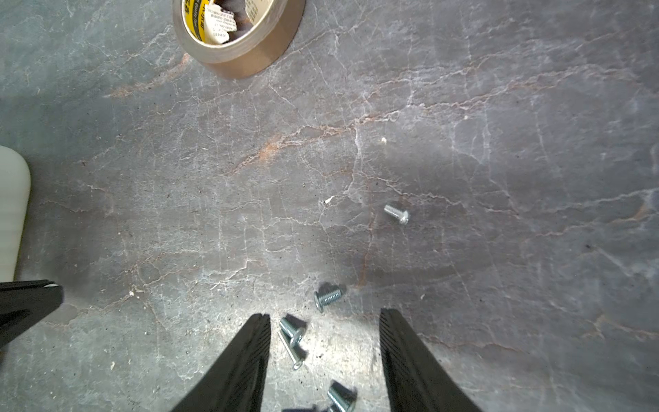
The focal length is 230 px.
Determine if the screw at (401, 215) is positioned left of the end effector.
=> no
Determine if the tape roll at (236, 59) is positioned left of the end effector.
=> yes
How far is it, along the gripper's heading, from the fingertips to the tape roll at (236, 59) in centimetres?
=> 11.7 centimeters
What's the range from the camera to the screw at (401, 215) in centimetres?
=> 12.9 centimeters
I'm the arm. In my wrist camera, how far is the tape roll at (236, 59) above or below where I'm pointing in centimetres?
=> up 9.7 centimeters
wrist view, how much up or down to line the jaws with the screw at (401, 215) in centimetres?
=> up 2.3 centimeters
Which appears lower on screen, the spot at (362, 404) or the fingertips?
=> the spot at (362, 404)
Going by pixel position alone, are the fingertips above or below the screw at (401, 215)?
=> below
